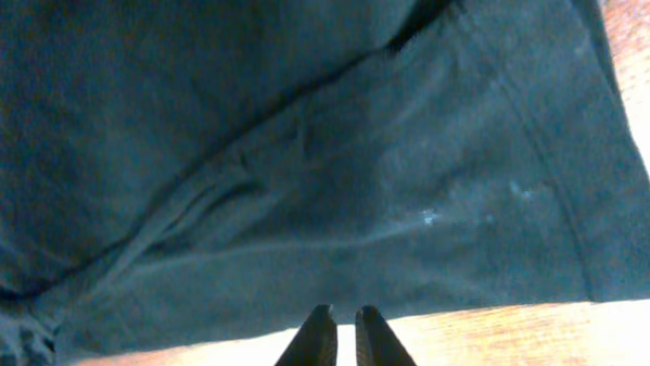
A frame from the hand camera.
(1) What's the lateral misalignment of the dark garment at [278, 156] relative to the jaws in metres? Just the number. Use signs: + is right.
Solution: -0.030
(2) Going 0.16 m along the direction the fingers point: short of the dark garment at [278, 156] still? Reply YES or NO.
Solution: NO
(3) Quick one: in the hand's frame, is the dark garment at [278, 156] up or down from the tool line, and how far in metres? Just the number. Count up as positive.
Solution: 0.021
